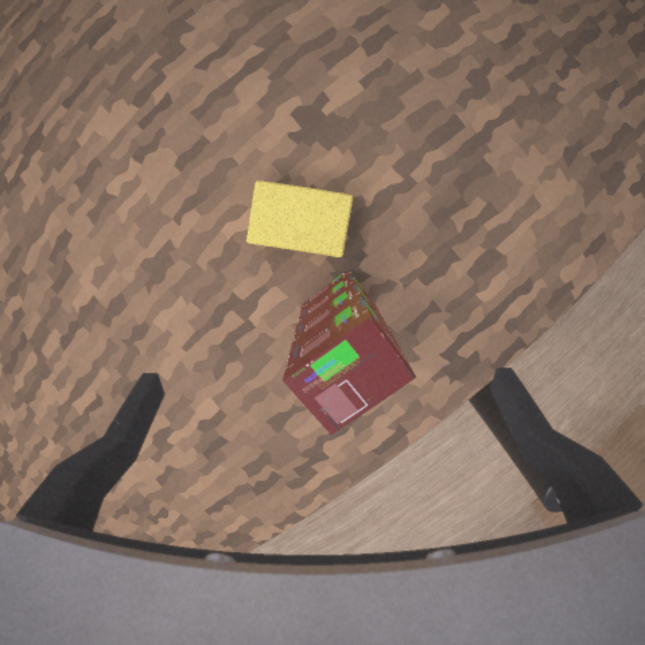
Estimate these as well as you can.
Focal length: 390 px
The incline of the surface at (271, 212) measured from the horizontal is 0°.
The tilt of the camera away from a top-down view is 15°.
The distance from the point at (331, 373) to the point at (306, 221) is 0.208 metres.
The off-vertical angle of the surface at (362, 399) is 90°.
